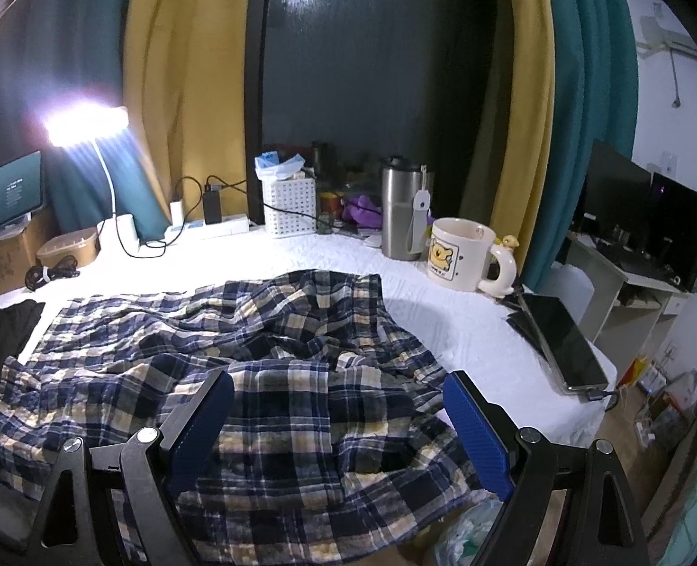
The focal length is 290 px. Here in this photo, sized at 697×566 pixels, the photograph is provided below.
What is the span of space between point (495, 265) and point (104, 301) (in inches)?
22.65

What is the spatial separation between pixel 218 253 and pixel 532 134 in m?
0.735

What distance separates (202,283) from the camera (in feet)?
1.326

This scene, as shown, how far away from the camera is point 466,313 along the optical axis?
35.7 cm

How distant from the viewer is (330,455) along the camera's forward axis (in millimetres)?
167

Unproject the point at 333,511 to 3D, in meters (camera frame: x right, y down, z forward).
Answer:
(-0.008, 0.139, 0.138)

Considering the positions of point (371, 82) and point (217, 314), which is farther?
point (371, 82)

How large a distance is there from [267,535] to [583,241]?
117.7 cm

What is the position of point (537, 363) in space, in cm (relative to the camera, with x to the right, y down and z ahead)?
(21.2, 8.8, 26.9)

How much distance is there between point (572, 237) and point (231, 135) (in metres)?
1.133

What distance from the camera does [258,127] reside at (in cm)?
54.7

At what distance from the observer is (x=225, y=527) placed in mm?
117

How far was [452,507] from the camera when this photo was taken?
0.127m

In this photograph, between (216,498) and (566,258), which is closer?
(216,498)

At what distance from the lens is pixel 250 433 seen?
165mm

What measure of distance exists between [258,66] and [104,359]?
60.8 cm

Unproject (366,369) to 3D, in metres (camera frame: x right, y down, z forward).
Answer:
(0.013, 0.061, 0.201)

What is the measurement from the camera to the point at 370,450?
0.159 m

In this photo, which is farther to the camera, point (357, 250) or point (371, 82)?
point (371, 82)

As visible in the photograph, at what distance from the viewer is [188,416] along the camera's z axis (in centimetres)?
7.2

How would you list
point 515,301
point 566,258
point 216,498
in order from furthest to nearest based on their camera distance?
point 566,258, point 515,301, point 216,498

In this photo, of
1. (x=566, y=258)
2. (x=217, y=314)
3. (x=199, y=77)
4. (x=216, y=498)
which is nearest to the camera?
(x=216, y=498)

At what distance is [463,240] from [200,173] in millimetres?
536
